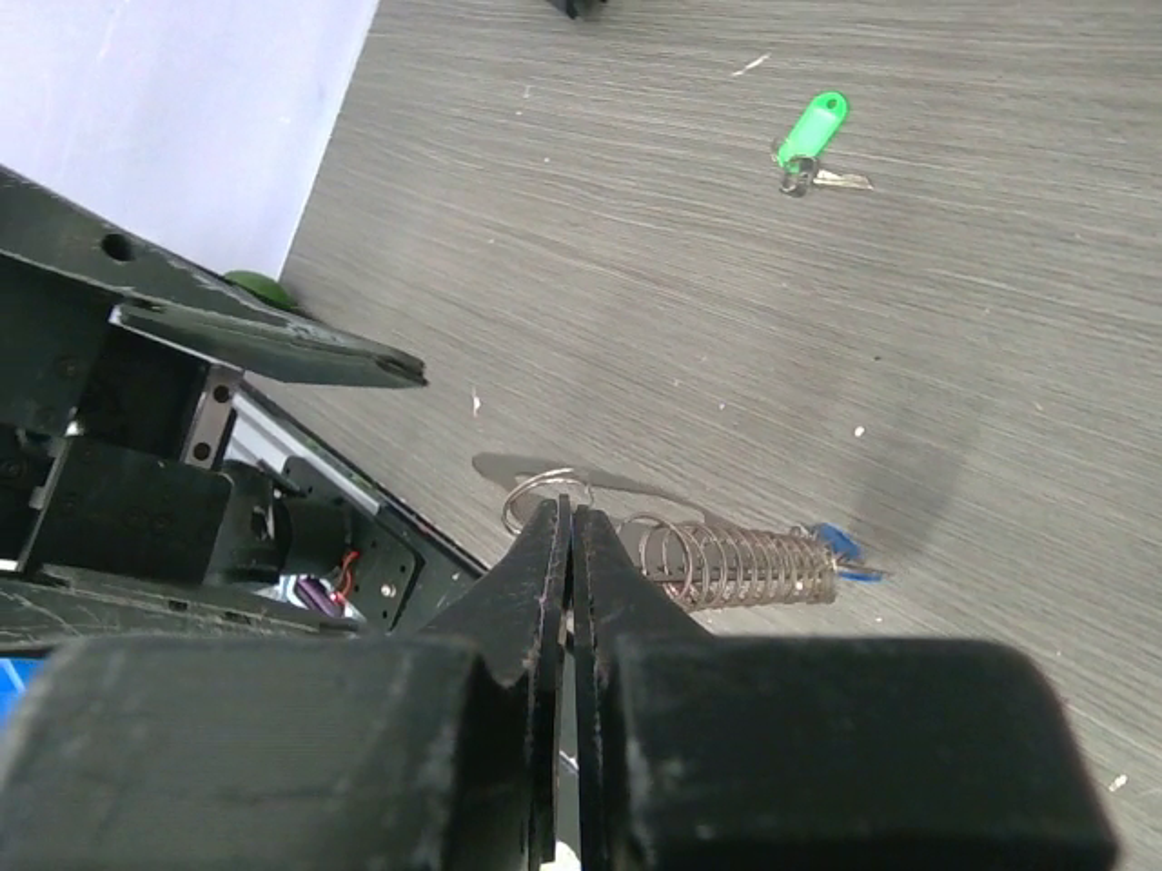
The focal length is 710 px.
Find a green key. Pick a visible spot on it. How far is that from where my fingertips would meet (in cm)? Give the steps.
Where the fingertips would meet: at (570, 520), depth ≈ 14.9 cm
Green key: at (825, 113), depth ≈ 40.2 cm
Ahead = object depth - fingertip depth = 40.2 - 14.9 = 25.3 cm
Right of the fingertips ≈ 14.0 cm
Down from the fingertips ≈ -20.1 cm
Distance = sqrt(ahead^2 + right^2 + down^2) = sqrt(25.3^2 + 14.0^2 + (-20.1)^2) = 35.2 cm
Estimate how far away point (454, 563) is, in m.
0.523
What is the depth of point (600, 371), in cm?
47.3
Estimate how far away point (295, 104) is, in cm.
71.0
